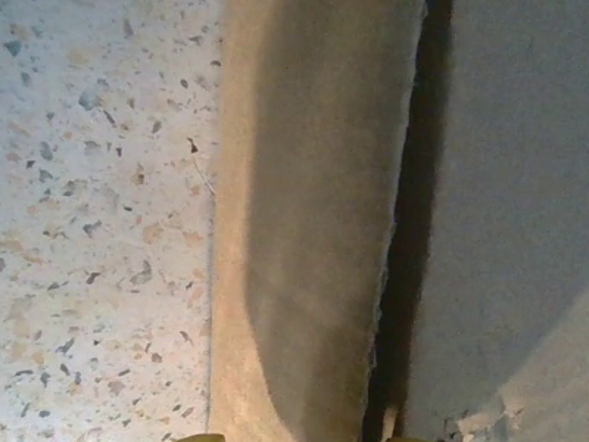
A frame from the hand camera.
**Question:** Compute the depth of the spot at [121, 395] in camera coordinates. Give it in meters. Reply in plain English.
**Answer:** The spot at [121, 395] lies at roughly 0.119m from the camera.

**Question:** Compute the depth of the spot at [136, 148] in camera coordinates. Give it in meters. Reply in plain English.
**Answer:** The spot at [136, 148] lies at roughly 0.109m from the camera.

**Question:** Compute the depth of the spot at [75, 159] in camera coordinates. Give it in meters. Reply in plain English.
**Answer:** The spot at [75, 159] lies at roughly 0.103m from the camera.

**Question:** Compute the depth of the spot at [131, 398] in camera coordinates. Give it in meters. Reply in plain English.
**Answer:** The spot at [131, 398] lies at roughly 0.120m from the camera.

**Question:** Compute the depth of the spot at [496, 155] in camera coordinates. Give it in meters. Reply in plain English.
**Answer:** The spot at [496, 155] lies at roughly 0.094m from the camera.

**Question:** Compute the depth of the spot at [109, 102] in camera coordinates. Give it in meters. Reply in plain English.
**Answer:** The spot at [109, 102] lies at roughly 0.104m from the camera.

